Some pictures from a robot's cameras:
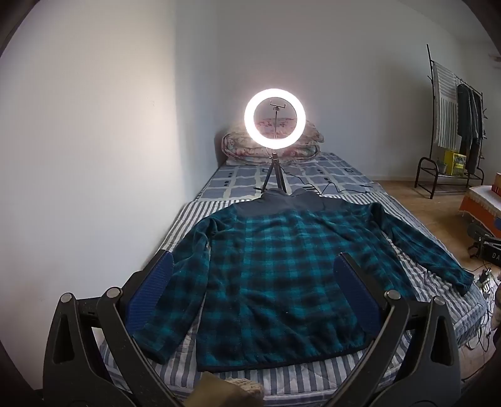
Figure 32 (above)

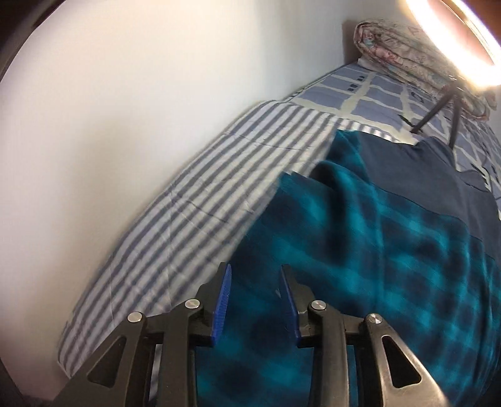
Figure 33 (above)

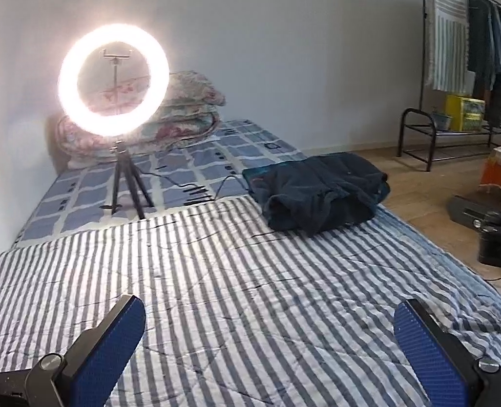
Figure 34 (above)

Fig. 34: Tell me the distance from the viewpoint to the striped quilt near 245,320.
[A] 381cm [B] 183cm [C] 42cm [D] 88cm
C
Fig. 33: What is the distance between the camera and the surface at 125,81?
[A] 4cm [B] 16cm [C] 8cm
B
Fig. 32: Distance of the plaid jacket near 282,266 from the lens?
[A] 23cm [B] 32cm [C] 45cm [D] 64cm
C
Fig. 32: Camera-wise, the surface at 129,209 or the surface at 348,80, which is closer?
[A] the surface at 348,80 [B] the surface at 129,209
B
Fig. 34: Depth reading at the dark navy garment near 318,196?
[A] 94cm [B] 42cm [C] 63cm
C
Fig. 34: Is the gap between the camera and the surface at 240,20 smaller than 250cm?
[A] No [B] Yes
B
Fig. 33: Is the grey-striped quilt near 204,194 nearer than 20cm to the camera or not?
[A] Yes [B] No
B
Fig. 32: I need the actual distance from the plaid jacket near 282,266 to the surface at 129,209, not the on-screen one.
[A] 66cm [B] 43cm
B
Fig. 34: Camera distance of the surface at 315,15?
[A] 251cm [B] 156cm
B
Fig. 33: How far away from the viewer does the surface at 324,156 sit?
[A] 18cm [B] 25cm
B
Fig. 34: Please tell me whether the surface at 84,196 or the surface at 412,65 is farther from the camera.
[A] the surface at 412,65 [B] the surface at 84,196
A
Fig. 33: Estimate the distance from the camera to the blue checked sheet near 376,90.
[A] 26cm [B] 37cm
B
